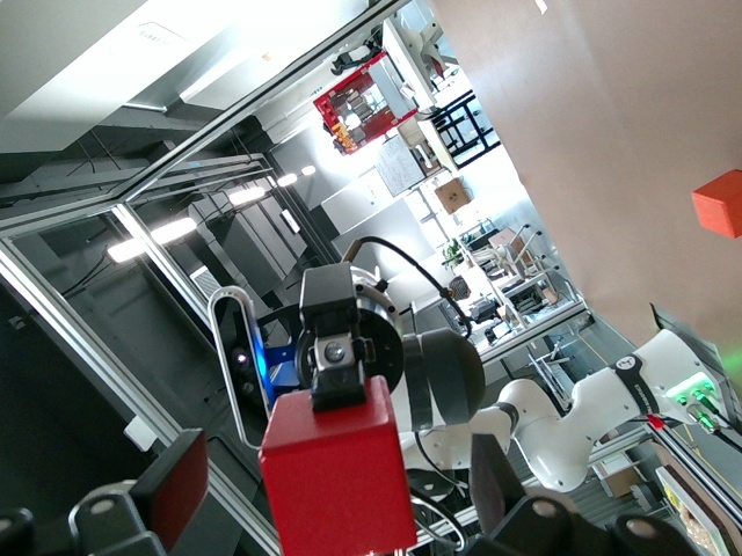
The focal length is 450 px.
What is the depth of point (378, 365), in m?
0.324
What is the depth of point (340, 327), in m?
0.235
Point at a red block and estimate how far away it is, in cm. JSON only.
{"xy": [331, 463], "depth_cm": 17.7}
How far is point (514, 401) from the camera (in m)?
0.963
